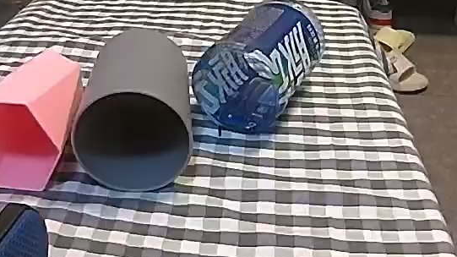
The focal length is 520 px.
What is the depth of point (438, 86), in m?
1.532
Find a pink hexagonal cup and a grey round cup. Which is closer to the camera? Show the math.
Pink hexagonal cup: at (17, 126), depth: about 27.6 cm
Grey round cup: at (134, 130), depth: about 33.2 cm
Compare the depths: 27.6 < 33.2
Closer: pink hexagonal cup
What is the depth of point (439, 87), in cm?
151.9
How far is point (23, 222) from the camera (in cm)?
9.6
